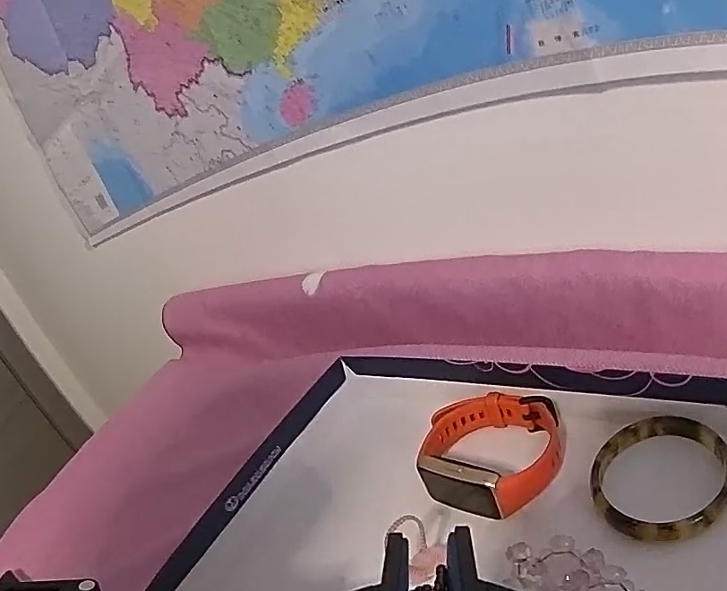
Camera-to-point (277, 305) range? In centimeters, please. Number only.
47.6
Distance of point (672, 440) relative to point (447, 109)? In centimeters, please. Number only.
21.4
Tell me if the shallow box tray @ (258, 475) is nearer to the camera than 10 cm. Yes or no?
no
How much distance separates the camera from point (218, 463)? In centimeters, please. Number only.
35.0
Give the depth of point (672, 440) relative to the camera. In centimeters, please. Number only.
20.4
point (447, 109) or point (594, 94) nearer to camera
point (594, 94)
